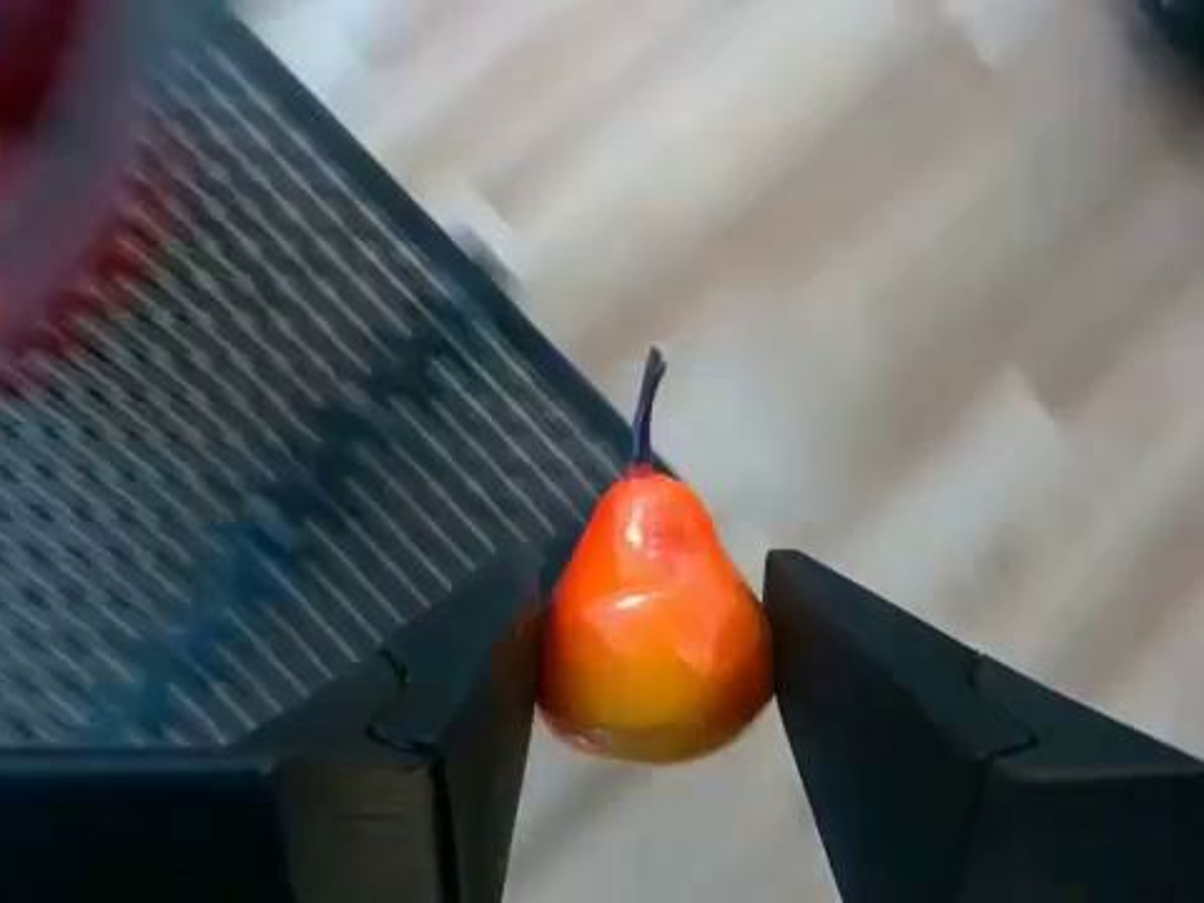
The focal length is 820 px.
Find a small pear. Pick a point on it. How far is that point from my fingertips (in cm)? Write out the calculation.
Where the fingertips would meet: at (653, 603), depth ≈ 11.0 cm
Small pear: at (658, 640), depth ≈ 9.5 cm
Forward = object depth - fingertip depth = 9.5 - 11.0 = -1.5 cm
Right of the fingertips ≈ -0.1 cm
Down from the fingertips ≈ 0.2 cm
Straight-line distance = √(forward² + right² + down²) = √((-1.5)² + (-0.1)² + 0.2²) = 1.5 cm
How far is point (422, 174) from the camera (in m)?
0.37
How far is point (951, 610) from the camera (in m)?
0.37
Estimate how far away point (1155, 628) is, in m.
0.38
